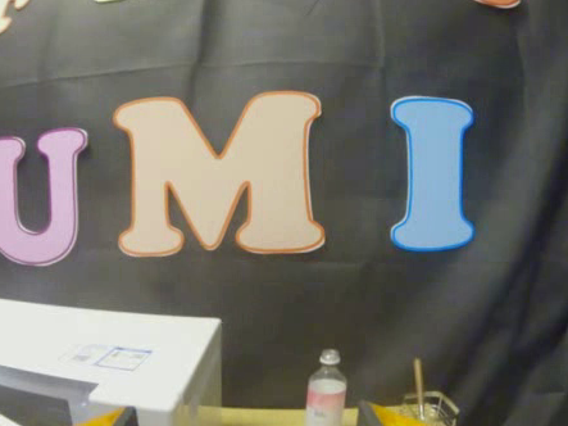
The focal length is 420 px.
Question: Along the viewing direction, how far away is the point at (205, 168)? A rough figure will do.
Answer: 70 centimetres

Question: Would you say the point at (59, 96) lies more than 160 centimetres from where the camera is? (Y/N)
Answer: N

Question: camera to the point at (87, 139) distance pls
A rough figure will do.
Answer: 72 centimetres

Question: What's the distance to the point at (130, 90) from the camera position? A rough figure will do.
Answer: 72 centimetres

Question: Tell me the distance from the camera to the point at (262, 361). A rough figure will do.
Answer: 70 centimetres

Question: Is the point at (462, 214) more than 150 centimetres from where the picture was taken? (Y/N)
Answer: N

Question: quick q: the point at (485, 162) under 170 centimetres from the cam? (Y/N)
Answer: Y

